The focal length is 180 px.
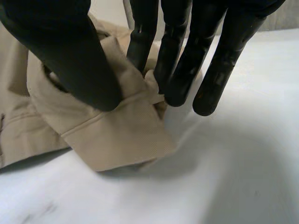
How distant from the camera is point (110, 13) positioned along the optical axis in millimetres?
752

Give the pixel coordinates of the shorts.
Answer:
(117, 135)

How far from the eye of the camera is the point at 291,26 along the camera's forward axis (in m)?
0.501

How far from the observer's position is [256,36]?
52.4 centimetres
